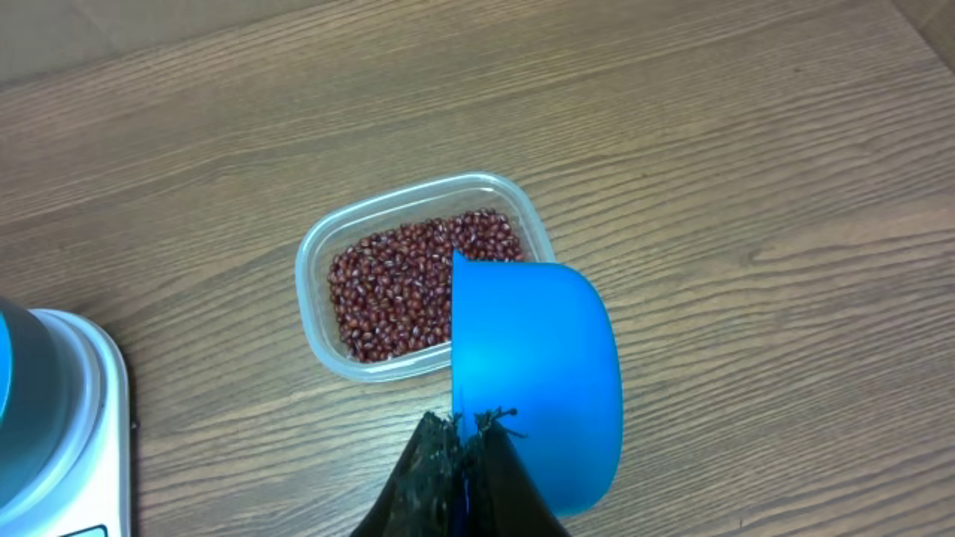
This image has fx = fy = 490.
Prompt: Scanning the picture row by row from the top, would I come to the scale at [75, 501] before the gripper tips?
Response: No.

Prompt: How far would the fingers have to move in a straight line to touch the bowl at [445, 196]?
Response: About 24.9 centimeters.

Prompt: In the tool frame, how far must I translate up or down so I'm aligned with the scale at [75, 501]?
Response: Down by 19.4 centimeters.

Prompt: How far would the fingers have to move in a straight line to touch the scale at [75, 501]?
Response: About 35.1 centimeters.

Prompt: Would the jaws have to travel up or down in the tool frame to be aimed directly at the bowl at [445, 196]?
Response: Down.

